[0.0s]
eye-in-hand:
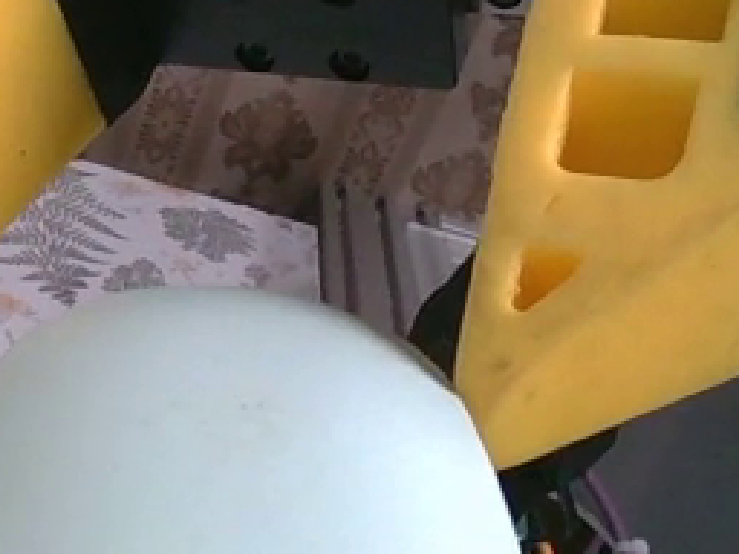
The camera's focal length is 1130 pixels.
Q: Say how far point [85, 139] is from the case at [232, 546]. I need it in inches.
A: 4 inches.
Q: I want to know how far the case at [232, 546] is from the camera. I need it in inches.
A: 3 inches.
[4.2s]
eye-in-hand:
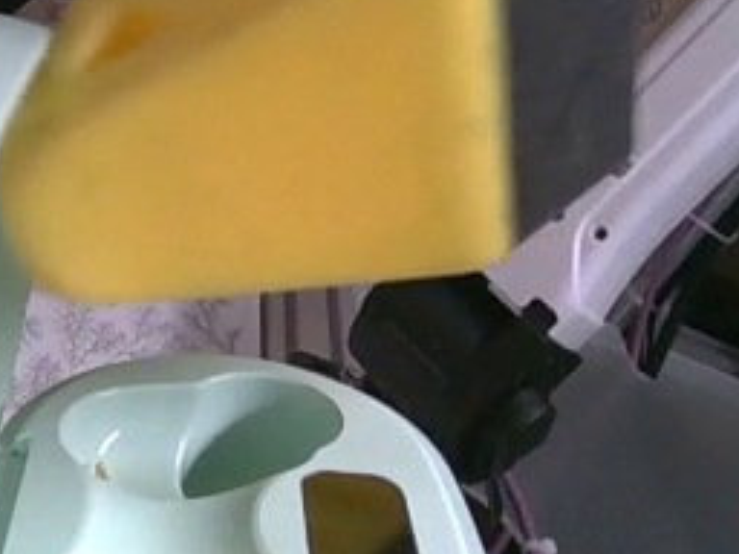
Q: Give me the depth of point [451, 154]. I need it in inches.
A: 3 inches.
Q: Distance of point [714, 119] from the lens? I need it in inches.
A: 18 inches.
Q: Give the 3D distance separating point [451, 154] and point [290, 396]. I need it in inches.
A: 1 inch.
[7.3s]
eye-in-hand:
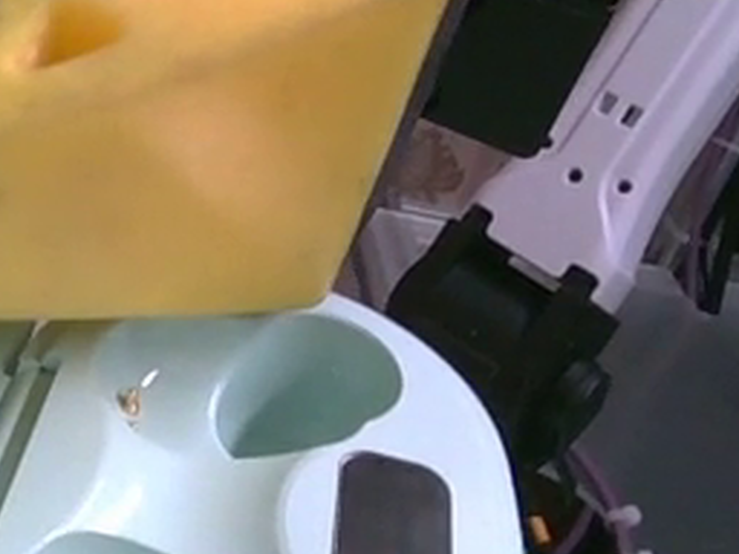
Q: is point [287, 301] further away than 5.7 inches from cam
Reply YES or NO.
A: NO.
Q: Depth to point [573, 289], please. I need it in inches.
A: 17 inches.
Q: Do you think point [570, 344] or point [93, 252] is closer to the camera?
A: Point [93, 252].
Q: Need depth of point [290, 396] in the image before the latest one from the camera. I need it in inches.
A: 4 inches.
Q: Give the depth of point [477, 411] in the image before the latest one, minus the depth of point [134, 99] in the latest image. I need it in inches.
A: 16 inches.
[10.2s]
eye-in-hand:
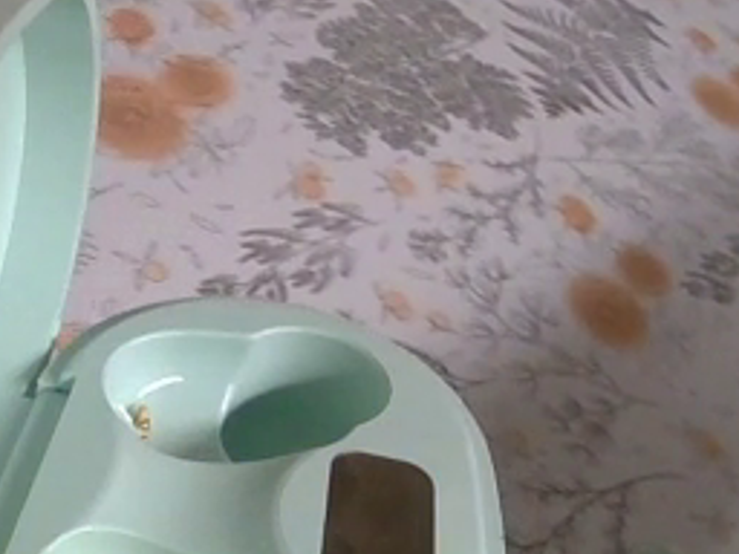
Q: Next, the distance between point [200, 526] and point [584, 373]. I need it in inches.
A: 16 inches.
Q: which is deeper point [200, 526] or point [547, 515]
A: Point [547, 515].
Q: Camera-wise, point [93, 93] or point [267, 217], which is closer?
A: Point [93, 93].
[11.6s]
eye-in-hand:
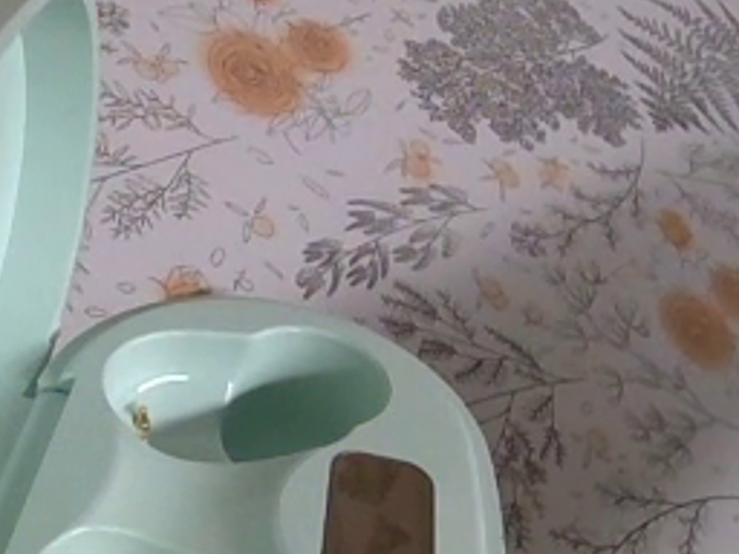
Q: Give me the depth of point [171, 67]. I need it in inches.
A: 17 inches.
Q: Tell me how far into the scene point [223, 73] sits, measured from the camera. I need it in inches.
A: 17 inches.
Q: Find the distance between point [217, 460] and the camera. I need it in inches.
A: 4 inches.
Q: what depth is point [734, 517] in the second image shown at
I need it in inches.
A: 29 inches.
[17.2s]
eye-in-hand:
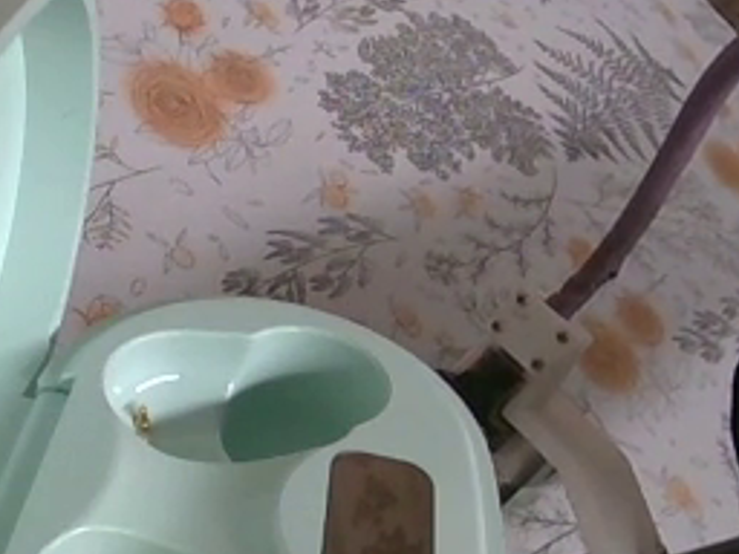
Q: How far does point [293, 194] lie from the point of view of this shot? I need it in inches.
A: 18 inches.
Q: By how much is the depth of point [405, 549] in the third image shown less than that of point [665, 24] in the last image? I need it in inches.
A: 26 inches.
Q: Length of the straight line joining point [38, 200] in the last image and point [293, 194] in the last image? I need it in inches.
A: 14 inches.
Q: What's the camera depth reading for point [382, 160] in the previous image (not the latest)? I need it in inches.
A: 18 inches.
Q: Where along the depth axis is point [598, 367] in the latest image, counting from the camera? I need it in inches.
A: 20 inches.
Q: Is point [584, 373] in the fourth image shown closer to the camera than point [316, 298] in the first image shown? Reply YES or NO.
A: YES.
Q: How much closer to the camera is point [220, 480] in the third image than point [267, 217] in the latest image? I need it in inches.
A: 15 inches.
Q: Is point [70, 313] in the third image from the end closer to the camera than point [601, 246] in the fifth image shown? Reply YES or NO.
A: YES.
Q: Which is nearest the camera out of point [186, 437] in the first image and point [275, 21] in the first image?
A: Point [186, 437] in the first image.
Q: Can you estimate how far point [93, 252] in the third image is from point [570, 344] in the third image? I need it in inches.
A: 15 inches.
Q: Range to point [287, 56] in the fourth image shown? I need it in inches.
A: 20 inches.
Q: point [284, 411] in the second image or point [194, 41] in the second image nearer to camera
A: Point [194, 41] in the second image.
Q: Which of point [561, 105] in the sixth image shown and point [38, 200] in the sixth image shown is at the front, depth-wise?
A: Point [38, 200] in the sixth image shown.
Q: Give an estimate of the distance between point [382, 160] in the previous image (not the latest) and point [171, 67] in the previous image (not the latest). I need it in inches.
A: 4 inches.
